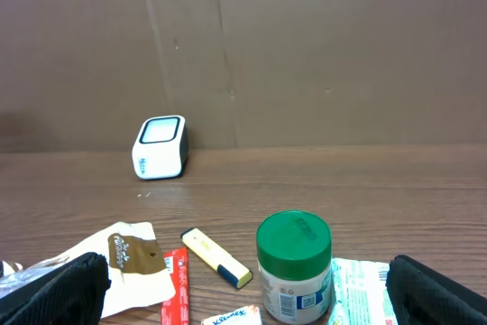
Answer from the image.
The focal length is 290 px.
How far from the tips of my gripper is the jar seen at (292,235)?
16.3cm
Compute the distance along the gripper's forward axis from the finger tips to the brown-and-cream snack packet seen at (126,243).
20.7cm
Is the brown-and-cream snack packet seen at (126,243) sitting left or right of the fingertips?
Left
